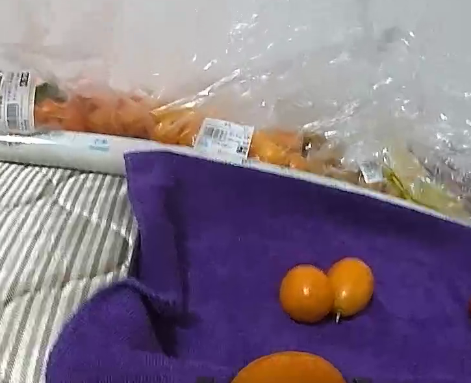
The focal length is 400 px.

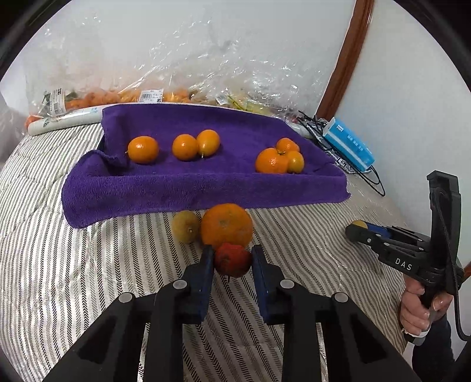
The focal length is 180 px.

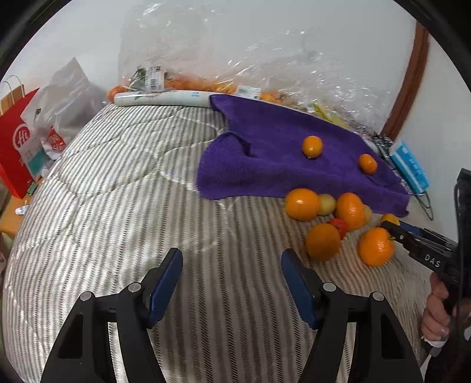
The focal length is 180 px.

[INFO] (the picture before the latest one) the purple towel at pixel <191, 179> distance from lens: 5.7 in
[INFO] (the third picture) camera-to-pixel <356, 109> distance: 14.3 in
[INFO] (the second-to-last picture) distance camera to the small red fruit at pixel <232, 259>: 4.2 in
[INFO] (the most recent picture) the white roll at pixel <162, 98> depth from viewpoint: 11.2 in
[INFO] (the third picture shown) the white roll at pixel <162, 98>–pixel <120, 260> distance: 11.9 in
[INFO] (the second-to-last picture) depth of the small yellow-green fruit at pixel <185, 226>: 5.3 in
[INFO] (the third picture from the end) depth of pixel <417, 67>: 17.5 in
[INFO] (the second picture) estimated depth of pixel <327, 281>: 5.9 in
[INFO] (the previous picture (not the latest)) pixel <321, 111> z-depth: 24.5 in
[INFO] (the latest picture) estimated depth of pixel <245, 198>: 7.0 in
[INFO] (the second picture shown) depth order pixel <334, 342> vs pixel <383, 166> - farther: pixel <383, 166>
